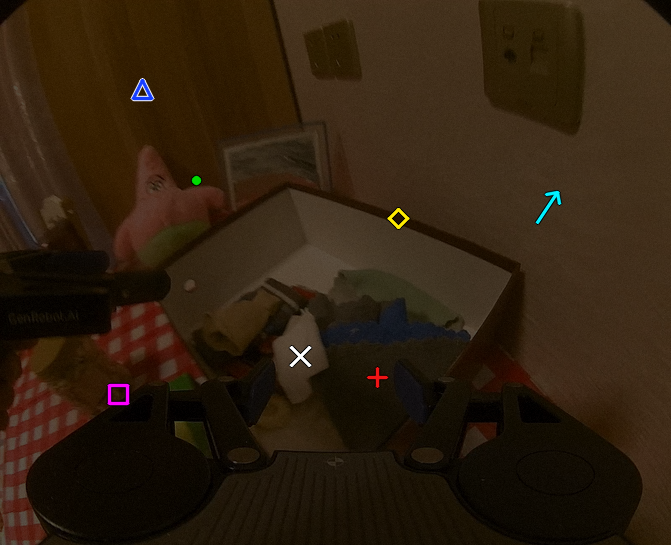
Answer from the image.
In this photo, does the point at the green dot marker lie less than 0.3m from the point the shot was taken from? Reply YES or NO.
NO.
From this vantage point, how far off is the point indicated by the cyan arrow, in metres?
About 0.178m.
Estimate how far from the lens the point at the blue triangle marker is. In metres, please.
About 0.434m.
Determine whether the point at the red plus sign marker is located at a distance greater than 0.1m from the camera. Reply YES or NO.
YES.
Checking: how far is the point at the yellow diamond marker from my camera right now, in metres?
About 0.319m.
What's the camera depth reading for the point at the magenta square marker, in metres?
About 0.329m.
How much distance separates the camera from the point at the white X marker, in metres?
About 0.294m.
